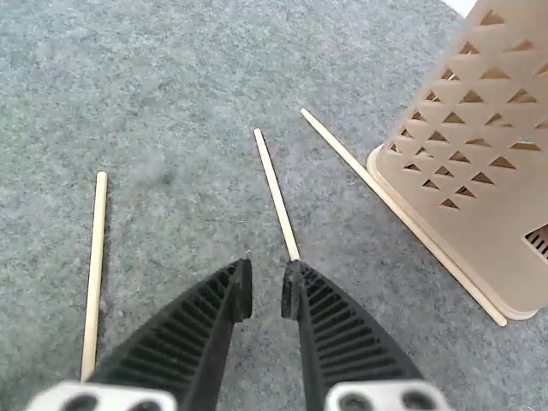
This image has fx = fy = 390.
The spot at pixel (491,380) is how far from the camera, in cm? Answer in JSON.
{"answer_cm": 22.4}
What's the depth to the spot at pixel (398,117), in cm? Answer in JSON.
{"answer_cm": 29.8}
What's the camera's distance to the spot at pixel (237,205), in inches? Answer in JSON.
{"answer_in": 9.6}
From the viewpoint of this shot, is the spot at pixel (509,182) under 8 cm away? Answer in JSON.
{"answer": false}
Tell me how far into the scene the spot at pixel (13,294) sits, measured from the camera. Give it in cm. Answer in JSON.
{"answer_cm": 20.3}
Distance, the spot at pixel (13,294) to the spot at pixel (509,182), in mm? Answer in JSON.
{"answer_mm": 258}
